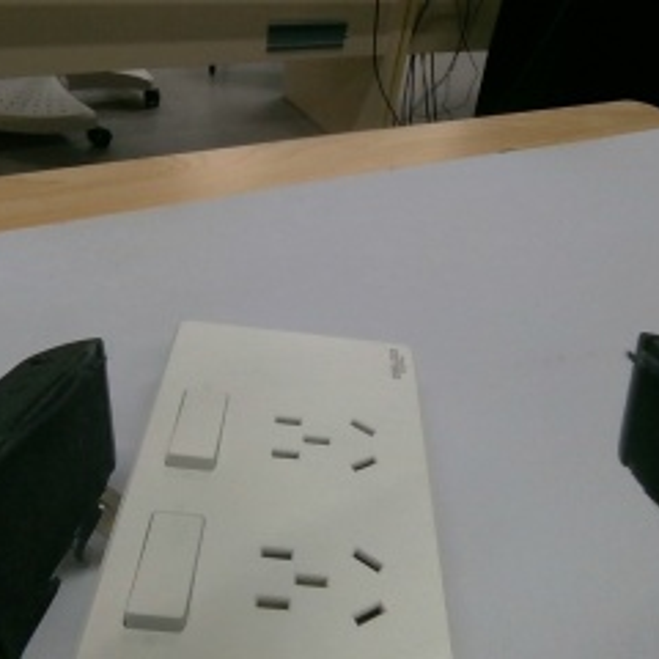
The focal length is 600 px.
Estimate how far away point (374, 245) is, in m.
0.313
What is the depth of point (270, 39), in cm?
140.7
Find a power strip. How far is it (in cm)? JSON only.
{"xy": [270, 561], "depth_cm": 14.9}
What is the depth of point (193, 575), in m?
0.144
